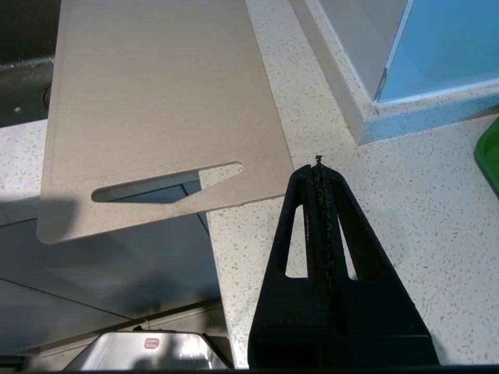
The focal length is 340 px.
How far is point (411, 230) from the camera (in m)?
0.309
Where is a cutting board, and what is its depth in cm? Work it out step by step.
Location: (163, 113)
Opposite edges: (48, 121), (279, 121)
Apparent size = 279 - 48 = 231 px
Real size: about 26.4 cm
Distance from the camera = focal length * real size / apparent size = 340 * 26.4 / 231 = 38.9 cm
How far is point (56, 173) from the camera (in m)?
0.349
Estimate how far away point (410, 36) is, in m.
0.264
